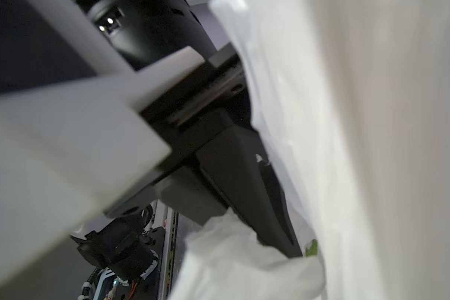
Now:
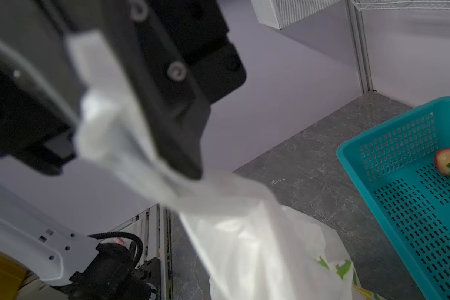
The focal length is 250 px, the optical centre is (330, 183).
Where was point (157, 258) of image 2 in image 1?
[163, 227]
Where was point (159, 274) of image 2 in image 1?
[163, 243]
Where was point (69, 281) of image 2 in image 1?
[84, 237]
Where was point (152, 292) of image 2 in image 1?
[154, 260]
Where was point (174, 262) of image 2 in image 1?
[178, 235]
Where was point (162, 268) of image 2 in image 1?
[166, 238]
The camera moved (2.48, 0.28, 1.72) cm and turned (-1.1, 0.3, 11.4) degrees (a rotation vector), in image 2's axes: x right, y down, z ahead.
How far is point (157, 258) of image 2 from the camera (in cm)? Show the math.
In image 1: (163, 227)
Lens distortion: small, but non-square pixels can throw off triangulation
Estimated depth ≈ 56.5 cm
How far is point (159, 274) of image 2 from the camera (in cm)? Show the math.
In image 1: (163, 243)
Lens distortion: small, but non-square pixels can throw off triangulation
Estimated depth ≈ 52.8 cm
